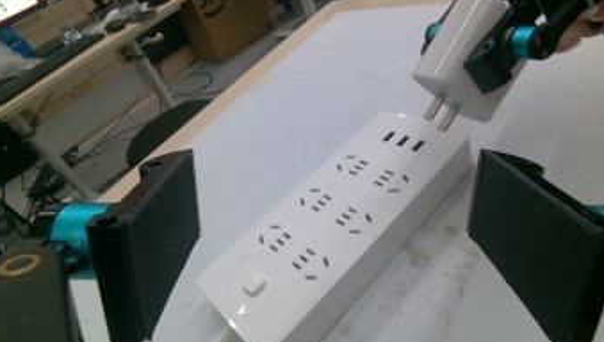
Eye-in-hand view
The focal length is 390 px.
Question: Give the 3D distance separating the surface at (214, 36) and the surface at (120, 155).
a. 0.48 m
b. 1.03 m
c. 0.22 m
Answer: b

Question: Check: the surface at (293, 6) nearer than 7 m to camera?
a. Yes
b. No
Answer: a

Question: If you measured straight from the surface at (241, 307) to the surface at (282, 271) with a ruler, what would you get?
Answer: 0.03 m

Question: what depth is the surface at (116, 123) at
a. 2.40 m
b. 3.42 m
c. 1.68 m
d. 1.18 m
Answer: a

